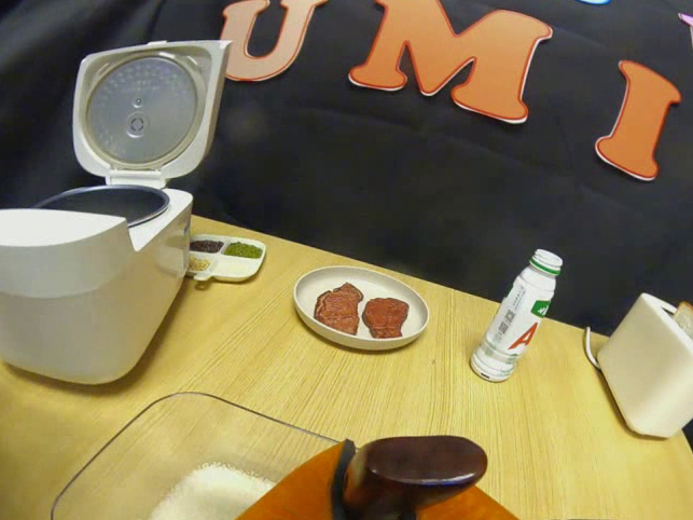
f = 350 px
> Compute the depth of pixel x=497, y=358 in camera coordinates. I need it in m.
0.379 m
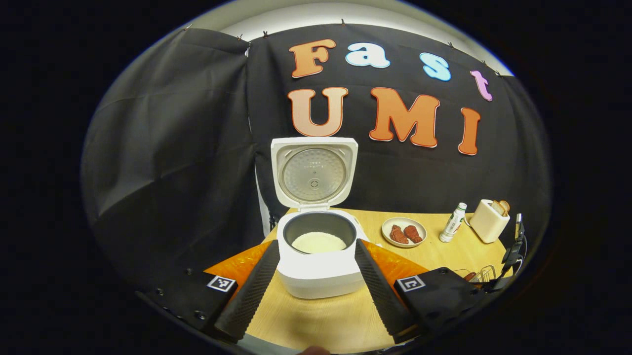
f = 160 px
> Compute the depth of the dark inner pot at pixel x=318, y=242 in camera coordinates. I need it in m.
0.491 m
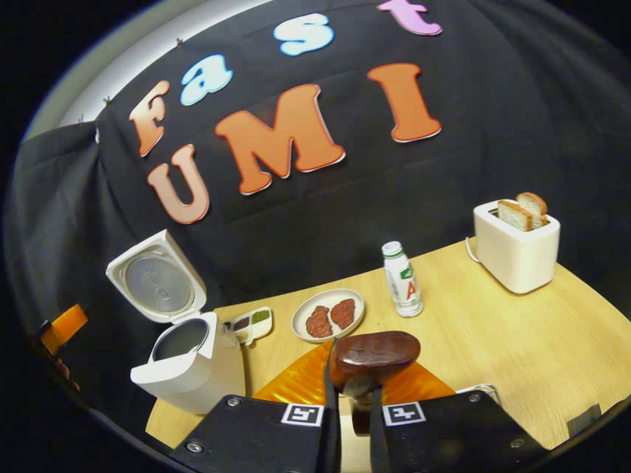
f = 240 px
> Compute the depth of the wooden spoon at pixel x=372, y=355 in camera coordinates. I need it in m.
0.072 m
